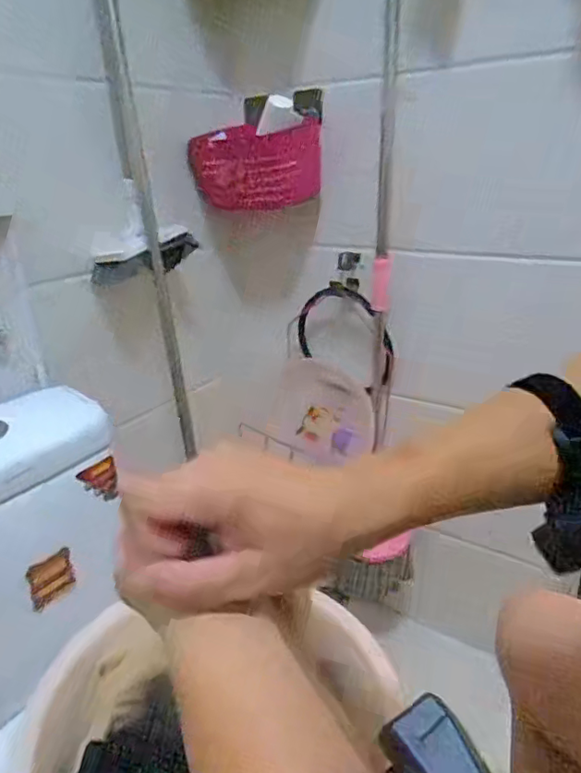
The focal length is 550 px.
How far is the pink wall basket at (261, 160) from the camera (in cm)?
101.8
